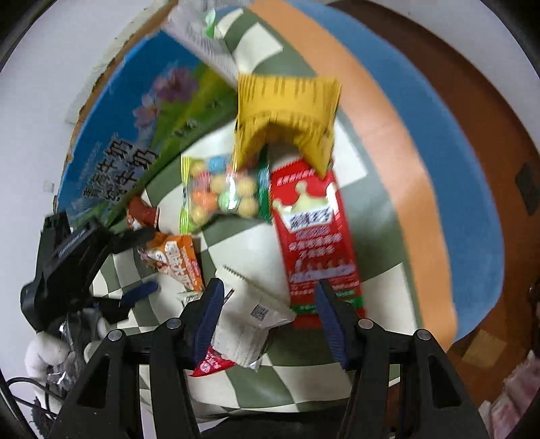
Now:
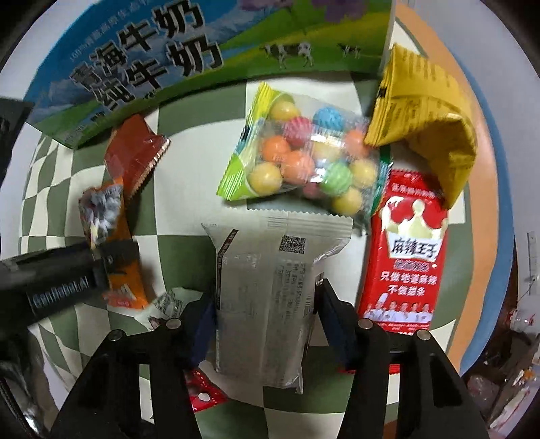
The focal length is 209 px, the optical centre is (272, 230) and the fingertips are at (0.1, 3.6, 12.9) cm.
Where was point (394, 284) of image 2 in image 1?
[303, 251]
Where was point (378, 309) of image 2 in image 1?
[298, 273]
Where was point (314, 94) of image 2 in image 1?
[212, 145]
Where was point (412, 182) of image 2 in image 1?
[293, 170]
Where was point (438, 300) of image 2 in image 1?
[359, 251]
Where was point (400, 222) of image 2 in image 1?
[290, 204]
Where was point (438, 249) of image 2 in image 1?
[334, 210]
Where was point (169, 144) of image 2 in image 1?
[158, 210]
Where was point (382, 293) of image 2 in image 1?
[296, 260]
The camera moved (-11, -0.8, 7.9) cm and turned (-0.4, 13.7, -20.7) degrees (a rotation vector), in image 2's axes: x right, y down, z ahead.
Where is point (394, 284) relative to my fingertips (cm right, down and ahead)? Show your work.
Match in image 1: (303, 251)
Lens distortion: too large to triangulate
Estimated depth: about 11.6 cm
Right of the camera: about 8.0 cm
Down from the camera: about 3.6 cm
From the fingertips = (right, down, depth) - fingertips = (8.0, 3.6, 11.6) - (0.1, 3.6, 12.9) = (7.9, 0.0, -1.3) cm
Is that point where the fingertips would close? no
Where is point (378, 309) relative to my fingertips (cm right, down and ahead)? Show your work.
Match in image 1: (298, 273)
Lens distortion: too large to triangulate
Estimated depth: about 11.5 cm
Right of the camera: about 6.8 cm
Down from the camera: about 5.1 cm
From the fingertips = (right, down, depth) - fingertips = (6.8, 5.1, 11.5) - (0.1, 3.6, 12.9) = (6.7, 1.5, -1.4) cm
Is that point where the fingertips would close? no
